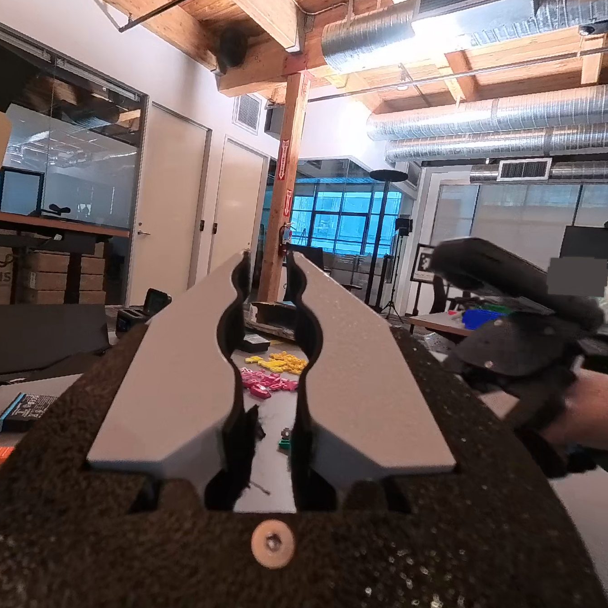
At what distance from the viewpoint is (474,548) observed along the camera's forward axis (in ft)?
0.184

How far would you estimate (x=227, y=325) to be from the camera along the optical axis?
9.7 centimetres

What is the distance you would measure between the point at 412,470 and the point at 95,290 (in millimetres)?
4442

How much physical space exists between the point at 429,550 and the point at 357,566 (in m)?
0.010

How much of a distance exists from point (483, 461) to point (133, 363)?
73mm

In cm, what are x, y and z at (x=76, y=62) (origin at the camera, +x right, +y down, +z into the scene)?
(-220.9, -232.7, 319.2)

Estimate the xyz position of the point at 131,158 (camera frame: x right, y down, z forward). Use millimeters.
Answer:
(-1991, -1663, 3890)

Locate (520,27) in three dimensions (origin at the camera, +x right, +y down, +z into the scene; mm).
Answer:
(1397, -1837, 2497)

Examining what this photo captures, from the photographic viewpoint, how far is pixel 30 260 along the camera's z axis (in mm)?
3324

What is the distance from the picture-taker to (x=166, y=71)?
396.7cm

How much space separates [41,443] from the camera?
6.2cm

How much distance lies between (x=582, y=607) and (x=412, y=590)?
23 mm

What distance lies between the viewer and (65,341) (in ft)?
1.663

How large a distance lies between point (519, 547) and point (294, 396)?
44.4 cm

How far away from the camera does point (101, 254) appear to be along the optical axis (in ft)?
12.520

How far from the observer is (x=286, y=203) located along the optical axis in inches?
162.64

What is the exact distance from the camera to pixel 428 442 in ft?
0.233
